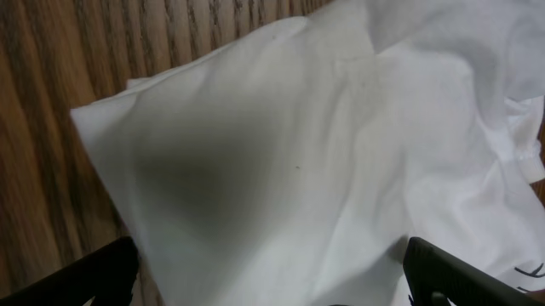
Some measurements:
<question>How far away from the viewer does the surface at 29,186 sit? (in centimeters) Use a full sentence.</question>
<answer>The surface at 29,186 is at a depth of 9.0cm.</answer>
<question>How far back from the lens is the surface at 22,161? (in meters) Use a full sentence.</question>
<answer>The distance from the camera to the surface at 22,161 is 0.088m.</answer>
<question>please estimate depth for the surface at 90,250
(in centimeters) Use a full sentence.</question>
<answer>The distance from the camera to the surface at 90,250 is 10.0cm.</answer>
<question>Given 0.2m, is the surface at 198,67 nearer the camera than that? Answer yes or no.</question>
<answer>Yes</answer>
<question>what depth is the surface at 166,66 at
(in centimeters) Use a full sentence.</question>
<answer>The surface at 166,66 has a depth from the camera of 9.4cm.</answer>
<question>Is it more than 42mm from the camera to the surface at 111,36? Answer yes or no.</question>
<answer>Yes</answer>
